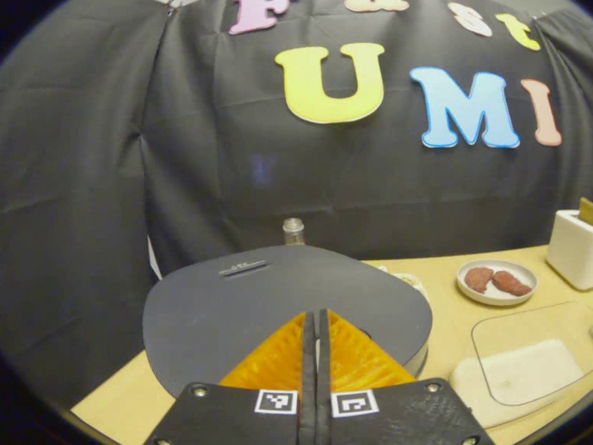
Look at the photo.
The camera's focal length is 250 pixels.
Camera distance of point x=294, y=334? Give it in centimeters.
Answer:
12 centimeters
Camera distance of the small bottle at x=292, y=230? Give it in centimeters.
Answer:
47 centimeters
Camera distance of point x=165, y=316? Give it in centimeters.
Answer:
18 centimeters
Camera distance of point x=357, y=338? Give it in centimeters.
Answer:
11 centimeters
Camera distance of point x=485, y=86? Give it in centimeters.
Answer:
52 centimeters
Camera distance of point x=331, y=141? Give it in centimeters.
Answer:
67 centimeters
